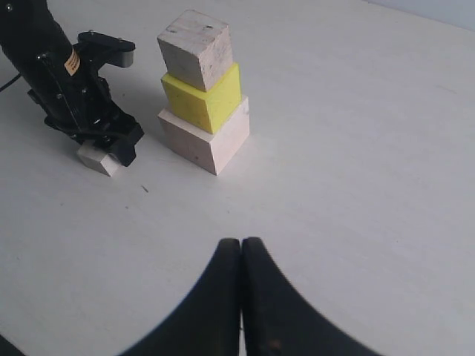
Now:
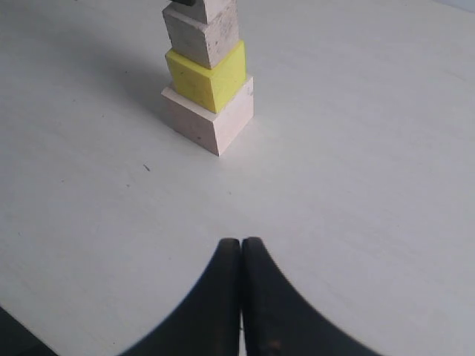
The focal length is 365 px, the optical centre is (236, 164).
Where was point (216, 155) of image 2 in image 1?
[214, 174]
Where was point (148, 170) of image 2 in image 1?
[147, 191]
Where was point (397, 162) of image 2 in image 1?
[394, 176]
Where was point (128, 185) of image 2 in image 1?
[127, 207]
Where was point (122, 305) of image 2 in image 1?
[123, 329]
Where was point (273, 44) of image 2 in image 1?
[267, 64]
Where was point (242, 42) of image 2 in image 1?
[236, 65]
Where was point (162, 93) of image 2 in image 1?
[159, 115]
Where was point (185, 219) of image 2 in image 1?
[185, 239]
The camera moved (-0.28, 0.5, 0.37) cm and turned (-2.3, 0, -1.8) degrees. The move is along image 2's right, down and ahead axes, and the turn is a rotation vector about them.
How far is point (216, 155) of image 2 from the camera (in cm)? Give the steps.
In image 1: (214, 174)
Lens distortion: small
Without the rotation = (214, 174) rotated by (2.3, 0, 1.8) degrees = (214, 159)
Parallax in y = 159 - 155 = 4 px, too small to triangulate
Estimated depth ≈ 48.9 cm
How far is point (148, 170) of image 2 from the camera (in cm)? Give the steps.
In image 1: (147, 191)
Lens distortion: small
Without the rotation = (147, 191) rotated by (2.3, 0, 1.8) degrees = (147, 174)
Parallax in y = 174 - 170 = 4 px, too small to triangulate
Estimated depth ≈ 48.7 cm
